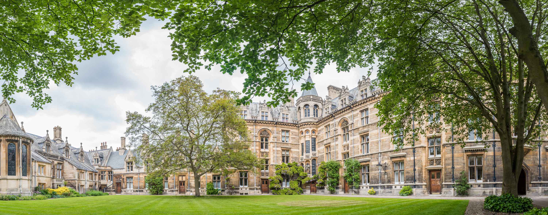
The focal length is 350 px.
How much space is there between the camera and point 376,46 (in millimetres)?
13508

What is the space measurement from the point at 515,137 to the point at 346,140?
56.7 feet

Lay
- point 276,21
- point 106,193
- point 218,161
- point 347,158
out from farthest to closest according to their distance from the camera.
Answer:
1. point 106,193
2. point 347,158
3. point 218,161
4. point 276,21

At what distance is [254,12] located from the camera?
9734 mm

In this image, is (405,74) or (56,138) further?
(56,138)

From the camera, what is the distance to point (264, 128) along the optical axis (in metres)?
48.4

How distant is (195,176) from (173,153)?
3167 millimetres

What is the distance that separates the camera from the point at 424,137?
30.3m

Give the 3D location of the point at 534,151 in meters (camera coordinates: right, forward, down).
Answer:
(19.40, 26.45, 3.26)

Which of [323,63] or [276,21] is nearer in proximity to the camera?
[276,21]

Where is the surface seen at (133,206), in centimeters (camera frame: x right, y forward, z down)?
(-816, 2062, 575)

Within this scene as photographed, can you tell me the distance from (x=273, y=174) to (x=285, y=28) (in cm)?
3872

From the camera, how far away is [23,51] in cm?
1397

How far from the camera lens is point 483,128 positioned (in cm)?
2088

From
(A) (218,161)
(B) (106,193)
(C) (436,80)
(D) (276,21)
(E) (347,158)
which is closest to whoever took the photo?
(D) (276,21)

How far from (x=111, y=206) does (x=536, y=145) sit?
25.8 meters

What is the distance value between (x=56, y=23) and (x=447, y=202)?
799 inches

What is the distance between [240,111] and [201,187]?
18.7 metres

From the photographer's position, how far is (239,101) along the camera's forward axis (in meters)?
10.5

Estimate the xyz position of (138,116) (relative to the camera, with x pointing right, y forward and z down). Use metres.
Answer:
(-11.39, 29.80, 0.79)

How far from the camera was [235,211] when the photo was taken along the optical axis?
16609 mm

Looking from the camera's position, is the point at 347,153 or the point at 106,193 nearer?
the point at 347,153

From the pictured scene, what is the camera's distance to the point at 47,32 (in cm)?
1315
